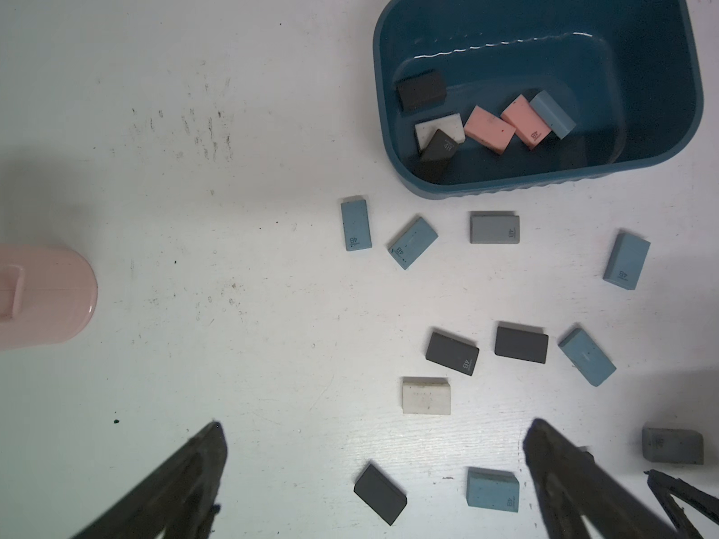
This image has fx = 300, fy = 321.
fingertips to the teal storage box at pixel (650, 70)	356 mm.
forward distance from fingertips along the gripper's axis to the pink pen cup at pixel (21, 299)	143 mm.
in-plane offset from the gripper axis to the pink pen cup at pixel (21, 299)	Left 286 mm; down 44 mm.
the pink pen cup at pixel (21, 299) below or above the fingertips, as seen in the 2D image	Above.
